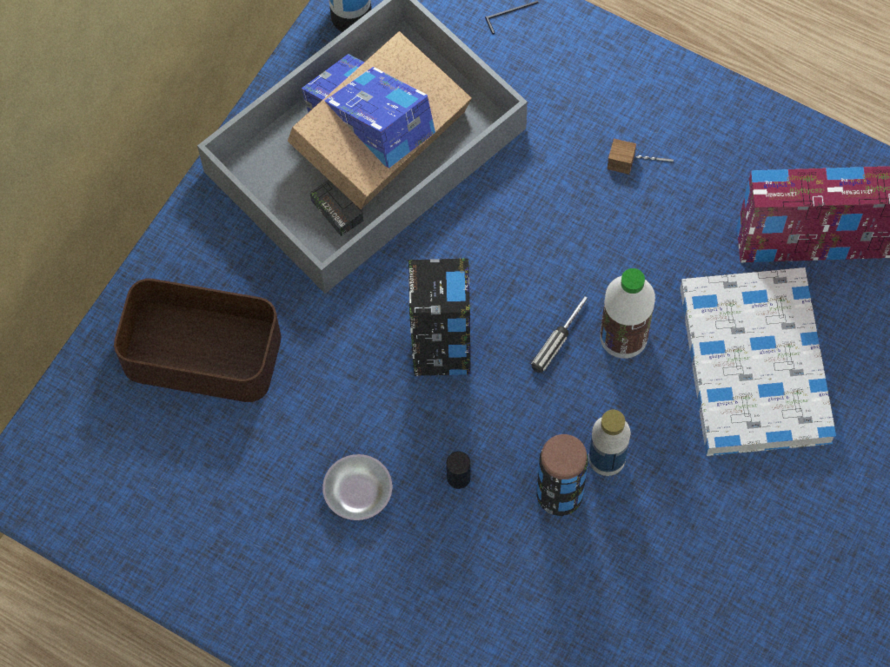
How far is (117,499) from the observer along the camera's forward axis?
2680 mm

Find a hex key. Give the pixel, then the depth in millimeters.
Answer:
[505, 12], 2970 millimeters

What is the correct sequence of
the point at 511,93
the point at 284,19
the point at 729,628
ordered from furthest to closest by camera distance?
the point at 284,19
the point at 511,93
the point at 729,628

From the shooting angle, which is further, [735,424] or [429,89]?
[429,89]

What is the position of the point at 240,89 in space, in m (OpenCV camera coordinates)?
(-0.332, -0.396, 3.301)

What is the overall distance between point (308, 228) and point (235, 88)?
535 mm

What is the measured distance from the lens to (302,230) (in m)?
2.832

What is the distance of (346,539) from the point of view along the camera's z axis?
2653 millimetres

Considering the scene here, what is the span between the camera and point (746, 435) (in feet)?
8.766

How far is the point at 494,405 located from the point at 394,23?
1.997ft

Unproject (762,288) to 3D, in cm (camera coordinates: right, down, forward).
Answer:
(43.0, -6.1, 275.7)

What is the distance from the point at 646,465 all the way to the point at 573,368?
168 mm

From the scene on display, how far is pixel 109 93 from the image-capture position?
9.399ft

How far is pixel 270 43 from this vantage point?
3327mm

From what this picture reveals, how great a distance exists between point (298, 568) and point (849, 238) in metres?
0.859

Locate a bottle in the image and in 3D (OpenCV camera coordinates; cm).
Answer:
(627,314), at (23.5, -2.4, 263.0)

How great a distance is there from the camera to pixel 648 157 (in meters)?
2.870

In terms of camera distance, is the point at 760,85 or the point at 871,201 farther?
the point at 760,85

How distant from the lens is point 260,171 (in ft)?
9.419
